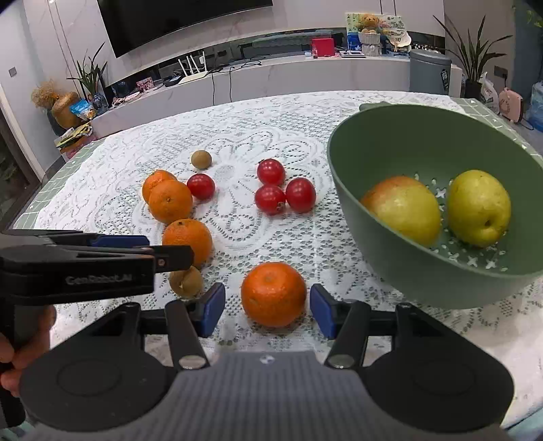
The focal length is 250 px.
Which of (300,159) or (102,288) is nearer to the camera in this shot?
(102,288)

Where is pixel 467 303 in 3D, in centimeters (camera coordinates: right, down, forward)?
(11.3, 4.2, 10.6)

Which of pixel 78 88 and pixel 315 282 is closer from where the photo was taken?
pixel 315 282

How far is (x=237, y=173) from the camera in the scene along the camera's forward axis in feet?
1.010

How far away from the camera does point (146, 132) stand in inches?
20.62

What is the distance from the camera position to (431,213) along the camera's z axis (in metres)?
0.147

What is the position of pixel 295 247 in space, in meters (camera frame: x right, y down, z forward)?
(0.024, 0.016, 0.215)

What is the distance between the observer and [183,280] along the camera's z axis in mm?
186

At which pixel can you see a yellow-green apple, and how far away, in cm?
(479, 209), 13.9 cm

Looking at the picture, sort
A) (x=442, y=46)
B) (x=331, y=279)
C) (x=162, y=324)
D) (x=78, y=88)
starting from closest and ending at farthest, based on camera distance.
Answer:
(x=162, y=324) → (x=331, y=279) → (x=442, y=46) → (x=78, y=88)

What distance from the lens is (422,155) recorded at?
0.718 feet

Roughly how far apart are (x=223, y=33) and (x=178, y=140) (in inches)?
58.16

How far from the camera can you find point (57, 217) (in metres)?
0.352

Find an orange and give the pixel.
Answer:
(273,293)

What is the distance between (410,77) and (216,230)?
4.996 ft

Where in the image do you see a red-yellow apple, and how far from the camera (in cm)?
(404,210), 14.7 cm

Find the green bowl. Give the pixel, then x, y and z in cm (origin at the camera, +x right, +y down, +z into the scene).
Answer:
(424, 278), at (7.9, 2.5, 10.8)

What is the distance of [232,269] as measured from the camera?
211 millimetres

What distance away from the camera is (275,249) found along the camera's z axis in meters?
0.217

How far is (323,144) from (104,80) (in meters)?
2.267

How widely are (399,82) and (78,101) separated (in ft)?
8.374
